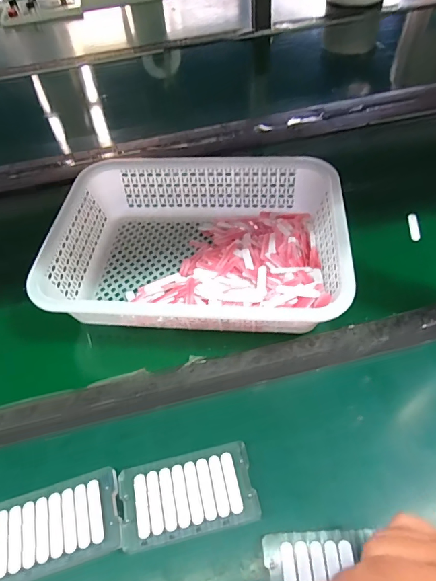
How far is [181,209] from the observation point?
2.006 feet

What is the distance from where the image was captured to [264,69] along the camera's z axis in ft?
3.757

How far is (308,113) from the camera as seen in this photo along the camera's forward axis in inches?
30.23

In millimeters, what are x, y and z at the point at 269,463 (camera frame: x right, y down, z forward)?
(50, 167, 382)

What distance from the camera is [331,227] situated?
0.488 metres

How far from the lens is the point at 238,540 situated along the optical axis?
1.126 feet

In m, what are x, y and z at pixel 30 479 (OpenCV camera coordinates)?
(-0.194, 0.196, 0.412)

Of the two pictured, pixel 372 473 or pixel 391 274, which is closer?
pixel 372 473

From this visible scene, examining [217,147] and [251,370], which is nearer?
[251,370]

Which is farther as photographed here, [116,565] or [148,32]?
[148,32]

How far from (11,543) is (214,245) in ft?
1.320

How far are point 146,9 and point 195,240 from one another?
4.119ft

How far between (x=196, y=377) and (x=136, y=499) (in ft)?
0.437

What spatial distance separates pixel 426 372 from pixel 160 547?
1.035 ft

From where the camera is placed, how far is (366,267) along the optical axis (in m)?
0.555

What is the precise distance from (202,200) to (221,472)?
1.255ft

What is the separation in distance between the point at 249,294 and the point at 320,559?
0.268 meters

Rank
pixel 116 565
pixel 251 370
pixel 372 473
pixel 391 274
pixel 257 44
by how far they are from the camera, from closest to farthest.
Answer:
pixel 116 565
pixel 372 473
pixel 251 370
pixel 391 274
pixel 257 44

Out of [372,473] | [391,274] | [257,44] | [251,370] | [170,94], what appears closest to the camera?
[372,473]

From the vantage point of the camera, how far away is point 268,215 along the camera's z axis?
0.596 meters

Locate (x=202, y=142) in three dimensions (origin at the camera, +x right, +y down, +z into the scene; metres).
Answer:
(-0.028, -0.273, 0.730)

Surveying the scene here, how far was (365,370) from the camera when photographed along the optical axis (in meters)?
0.437

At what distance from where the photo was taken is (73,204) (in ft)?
1.755
